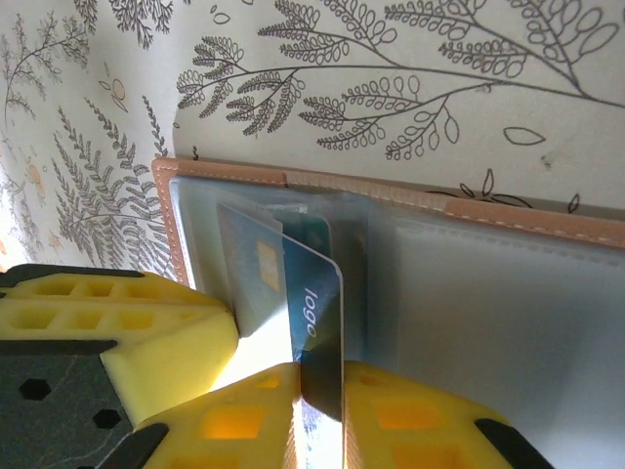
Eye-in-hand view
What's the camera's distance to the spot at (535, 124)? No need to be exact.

6 cm.

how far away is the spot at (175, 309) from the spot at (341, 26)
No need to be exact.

9 cm.

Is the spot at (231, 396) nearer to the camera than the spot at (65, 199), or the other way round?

The spot at (231, 396).

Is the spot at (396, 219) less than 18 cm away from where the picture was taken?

Yep.

